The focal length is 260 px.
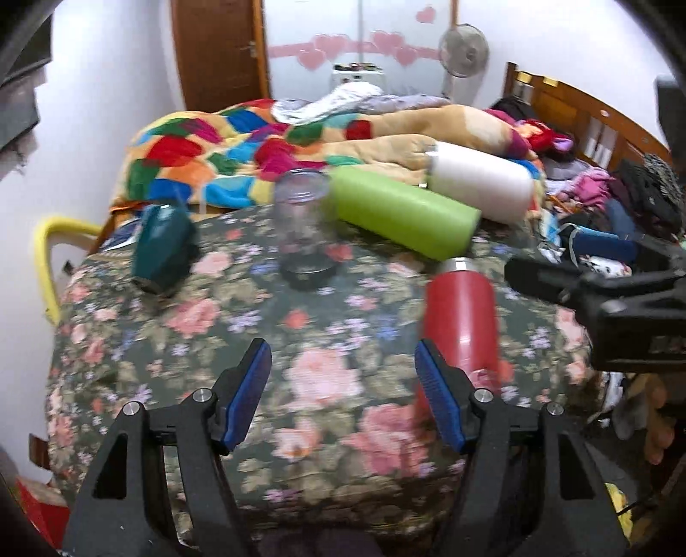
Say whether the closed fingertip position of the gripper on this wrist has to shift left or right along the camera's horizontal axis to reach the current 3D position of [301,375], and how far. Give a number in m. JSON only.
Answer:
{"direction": "left", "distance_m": 0.034}

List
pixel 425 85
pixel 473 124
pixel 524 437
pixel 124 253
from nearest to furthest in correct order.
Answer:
pixel 524 437
pixel 124 253
pixel 473 124
pixel 425 85

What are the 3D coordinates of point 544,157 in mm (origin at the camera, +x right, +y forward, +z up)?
(839, 778, 497)

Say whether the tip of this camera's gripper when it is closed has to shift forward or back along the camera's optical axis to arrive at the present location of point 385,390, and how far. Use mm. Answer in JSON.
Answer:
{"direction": "forward", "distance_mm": 59}

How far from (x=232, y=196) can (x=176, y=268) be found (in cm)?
31.5

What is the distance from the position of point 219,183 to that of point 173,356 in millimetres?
450

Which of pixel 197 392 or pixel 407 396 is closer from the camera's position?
pixel 197 392

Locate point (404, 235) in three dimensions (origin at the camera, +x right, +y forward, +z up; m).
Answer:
(0.059, 0.250, 0.040)

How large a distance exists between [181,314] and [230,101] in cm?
269.3

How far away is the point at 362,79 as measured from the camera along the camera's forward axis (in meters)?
1.402

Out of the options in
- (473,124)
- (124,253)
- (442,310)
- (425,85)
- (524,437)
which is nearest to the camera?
(524,437)

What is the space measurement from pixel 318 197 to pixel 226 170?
560mm

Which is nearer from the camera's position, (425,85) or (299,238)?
(299,238)

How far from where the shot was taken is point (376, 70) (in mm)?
1382

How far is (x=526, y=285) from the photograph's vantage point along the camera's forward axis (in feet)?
0.319

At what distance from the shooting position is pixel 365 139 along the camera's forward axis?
64.1 centimetres

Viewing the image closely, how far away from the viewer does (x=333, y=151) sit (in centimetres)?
62.4

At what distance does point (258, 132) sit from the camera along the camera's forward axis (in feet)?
2.383

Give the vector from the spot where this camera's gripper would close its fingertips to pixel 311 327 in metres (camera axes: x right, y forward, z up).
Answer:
(-0.028, 0.094, -0.010)

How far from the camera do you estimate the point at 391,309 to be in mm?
235

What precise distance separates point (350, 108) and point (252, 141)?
1.065 feet

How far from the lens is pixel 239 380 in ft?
0.266

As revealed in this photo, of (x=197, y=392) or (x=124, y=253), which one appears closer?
(x=197, y=392)

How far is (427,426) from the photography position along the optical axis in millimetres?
169

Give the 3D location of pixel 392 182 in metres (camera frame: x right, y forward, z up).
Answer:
(0.050, 0.257, 0.096)

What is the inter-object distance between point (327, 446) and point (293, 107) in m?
1.042

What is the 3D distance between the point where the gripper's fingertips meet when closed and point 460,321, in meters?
0.084
